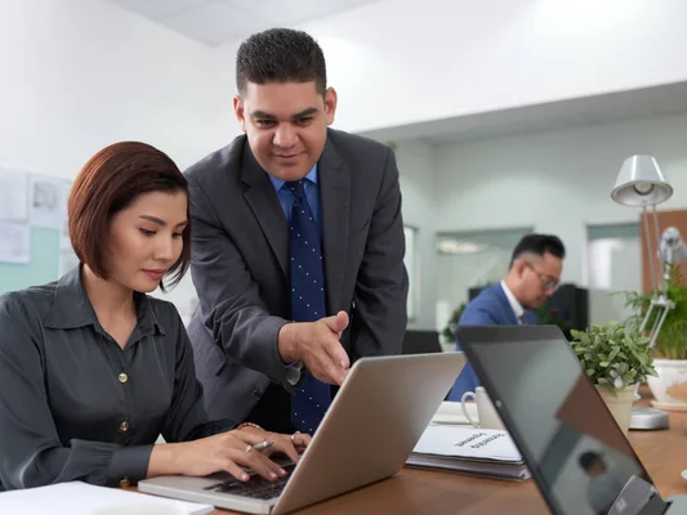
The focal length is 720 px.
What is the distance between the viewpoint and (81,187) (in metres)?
1.23

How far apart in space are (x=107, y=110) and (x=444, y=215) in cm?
407

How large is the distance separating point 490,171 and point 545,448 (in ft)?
21.6

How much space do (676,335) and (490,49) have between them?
2075mm

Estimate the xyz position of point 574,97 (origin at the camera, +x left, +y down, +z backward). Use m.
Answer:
(-1.11, -0.77, -3.50)

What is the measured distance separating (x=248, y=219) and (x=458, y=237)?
5.82 meters

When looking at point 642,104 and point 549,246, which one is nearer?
point 549,246

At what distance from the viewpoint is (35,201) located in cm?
347

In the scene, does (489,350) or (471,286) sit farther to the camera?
(471,286)

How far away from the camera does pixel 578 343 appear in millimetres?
1383

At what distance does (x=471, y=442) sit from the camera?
1.15 meters

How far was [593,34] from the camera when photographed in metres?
3.48

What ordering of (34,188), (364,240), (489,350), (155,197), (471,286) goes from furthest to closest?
(471,286), (34,188), (364,240), (155,197), (489,350)

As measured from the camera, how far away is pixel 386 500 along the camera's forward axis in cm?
89

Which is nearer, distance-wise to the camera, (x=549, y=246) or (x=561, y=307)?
(x=549, y=246)

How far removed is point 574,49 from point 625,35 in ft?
0.79

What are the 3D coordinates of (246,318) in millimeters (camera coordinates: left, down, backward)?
(183, 116, -1374)

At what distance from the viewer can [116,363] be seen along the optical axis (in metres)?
1.23

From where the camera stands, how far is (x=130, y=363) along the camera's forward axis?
125 centimetres

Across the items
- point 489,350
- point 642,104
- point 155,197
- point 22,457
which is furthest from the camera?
point 642,104

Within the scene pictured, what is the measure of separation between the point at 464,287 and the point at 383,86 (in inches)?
137

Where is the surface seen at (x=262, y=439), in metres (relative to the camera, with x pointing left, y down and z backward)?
(0.11, 0.25, -1.01)

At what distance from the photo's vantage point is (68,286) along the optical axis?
123 centimetres
